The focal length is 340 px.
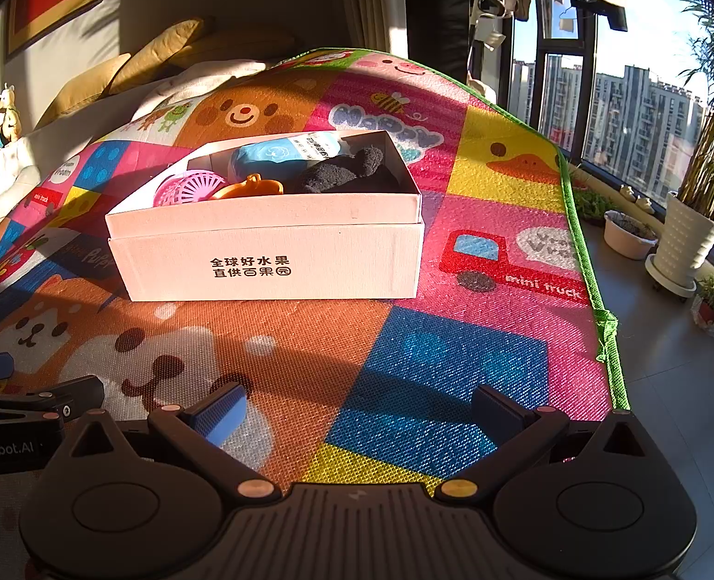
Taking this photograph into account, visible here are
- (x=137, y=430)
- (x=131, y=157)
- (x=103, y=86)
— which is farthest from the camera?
(x=103, y=86)

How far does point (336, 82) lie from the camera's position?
438 mm

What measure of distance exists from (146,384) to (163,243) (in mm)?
84

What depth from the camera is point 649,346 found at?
3.104 ft

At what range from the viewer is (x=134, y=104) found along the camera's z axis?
0.852 m

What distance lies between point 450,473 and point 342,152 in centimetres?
26.0

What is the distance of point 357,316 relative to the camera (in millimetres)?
201

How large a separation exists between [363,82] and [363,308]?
0.393 meters

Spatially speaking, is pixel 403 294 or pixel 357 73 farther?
pixel 357 73

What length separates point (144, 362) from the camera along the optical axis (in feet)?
0.550

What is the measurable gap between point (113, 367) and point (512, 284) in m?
0.267

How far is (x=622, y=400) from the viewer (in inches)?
5.48

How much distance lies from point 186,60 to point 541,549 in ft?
4.164

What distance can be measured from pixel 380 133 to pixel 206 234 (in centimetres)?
22.1

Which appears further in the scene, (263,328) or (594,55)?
(594,55)

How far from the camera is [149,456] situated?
0.074 metres

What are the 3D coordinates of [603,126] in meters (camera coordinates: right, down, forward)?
(1.851, -1.259, 1.894)

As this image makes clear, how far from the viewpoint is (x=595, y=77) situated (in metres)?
1.716

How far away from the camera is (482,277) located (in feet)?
0.771

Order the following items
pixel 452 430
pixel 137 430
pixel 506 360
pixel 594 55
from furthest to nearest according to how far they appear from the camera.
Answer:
pixel 594 55 > pixel 506 360 > pixel 452 430 > pixel 137 430

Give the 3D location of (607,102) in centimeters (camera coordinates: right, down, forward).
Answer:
(184.1, -141.5, 176.5)

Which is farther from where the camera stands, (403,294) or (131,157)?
(131,157)

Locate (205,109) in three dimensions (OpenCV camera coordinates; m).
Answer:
(-0.226, -0.272, 0.432)
